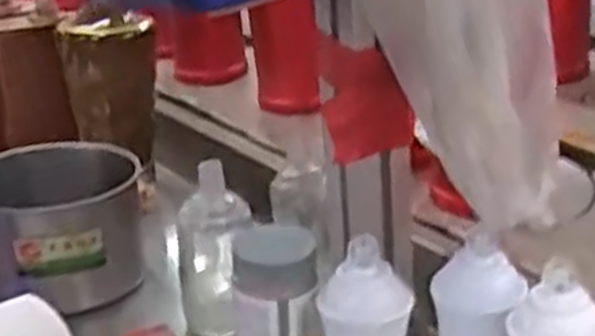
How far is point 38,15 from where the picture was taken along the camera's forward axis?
39.83 inches

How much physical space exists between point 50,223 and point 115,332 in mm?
93

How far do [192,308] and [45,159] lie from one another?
7.53 inches

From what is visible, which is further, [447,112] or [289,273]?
[289,273]

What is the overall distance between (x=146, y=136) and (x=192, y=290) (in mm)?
258

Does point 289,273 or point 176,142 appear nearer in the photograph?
point 289,273

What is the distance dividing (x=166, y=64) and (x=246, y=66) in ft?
0.312

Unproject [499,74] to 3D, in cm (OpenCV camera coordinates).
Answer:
(10.1, -4.6, 49.6)

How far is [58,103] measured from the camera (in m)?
1.065

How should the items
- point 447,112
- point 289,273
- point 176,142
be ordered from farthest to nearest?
point 176,142 > point 289,273 > point 447,112

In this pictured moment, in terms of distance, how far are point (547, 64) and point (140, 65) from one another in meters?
0.533

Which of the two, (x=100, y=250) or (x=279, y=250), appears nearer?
(x=279, y=250)

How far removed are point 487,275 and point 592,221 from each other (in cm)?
23.6

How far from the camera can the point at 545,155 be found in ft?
1.619

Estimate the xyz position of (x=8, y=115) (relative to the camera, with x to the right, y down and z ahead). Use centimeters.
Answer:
(-31.5, -5.7, 109.9)

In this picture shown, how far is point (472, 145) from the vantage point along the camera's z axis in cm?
51.7

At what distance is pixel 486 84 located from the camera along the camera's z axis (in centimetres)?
50.4

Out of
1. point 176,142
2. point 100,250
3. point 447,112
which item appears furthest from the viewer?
point 176,142

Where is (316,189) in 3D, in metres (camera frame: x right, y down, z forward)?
(0.014, 0.016, 0.732)

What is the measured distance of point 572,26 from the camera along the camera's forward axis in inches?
42.75

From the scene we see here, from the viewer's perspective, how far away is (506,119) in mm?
499

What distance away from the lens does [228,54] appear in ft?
3.956

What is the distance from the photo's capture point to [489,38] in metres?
0.494
